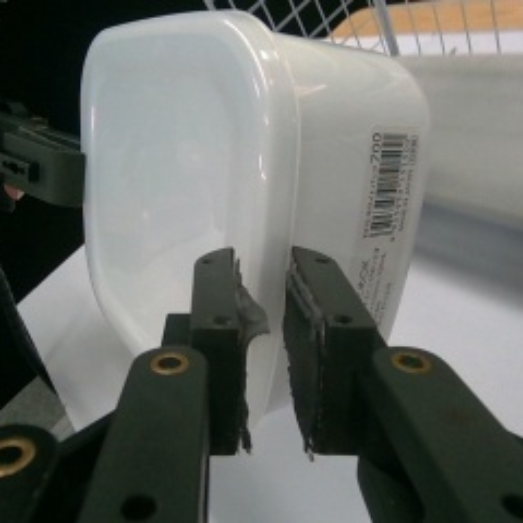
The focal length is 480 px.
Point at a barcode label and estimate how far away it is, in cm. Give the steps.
Location: (393, 147)
Edge pixels: (386, 233), (394, 133)
Apparent span = sqrt((394 - 386)^2 + (233 - 133)^2) = 100 px
Physical span ≈ 3.0 cm
Depth = focal length * physical span / apparent span = 480 * 3.0 / 100 = 14.4 cm
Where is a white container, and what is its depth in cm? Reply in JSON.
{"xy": [247, 123], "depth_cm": 10.2}
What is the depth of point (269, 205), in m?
0.10
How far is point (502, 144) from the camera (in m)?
0.32
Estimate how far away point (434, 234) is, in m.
0.31
